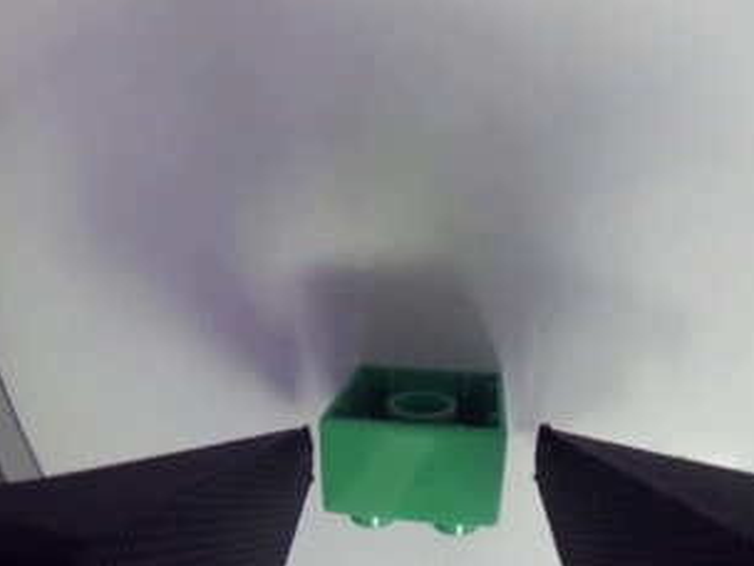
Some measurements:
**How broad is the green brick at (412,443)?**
1.2 inches

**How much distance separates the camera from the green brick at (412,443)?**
3.6 inches

